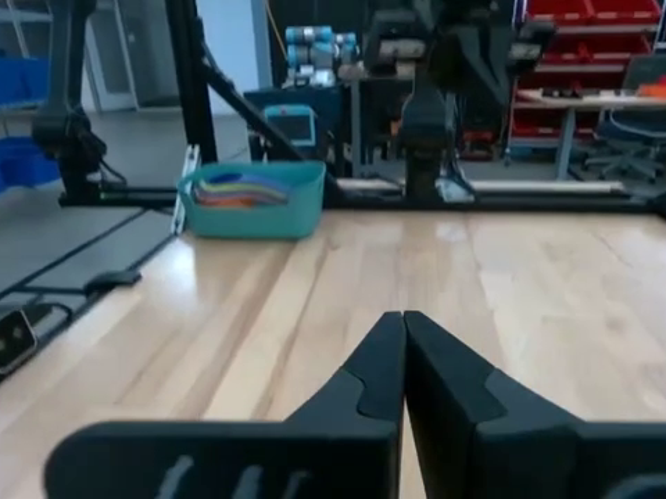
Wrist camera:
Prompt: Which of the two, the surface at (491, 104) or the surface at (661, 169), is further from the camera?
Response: the surface at (661, 169)

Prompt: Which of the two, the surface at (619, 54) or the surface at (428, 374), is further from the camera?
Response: the surface at (619, 54)

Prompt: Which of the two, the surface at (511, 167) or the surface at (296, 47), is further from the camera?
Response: the surface at (511, 167)

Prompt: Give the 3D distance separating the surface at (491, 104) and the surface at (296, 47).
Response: roughly 7.9 ft

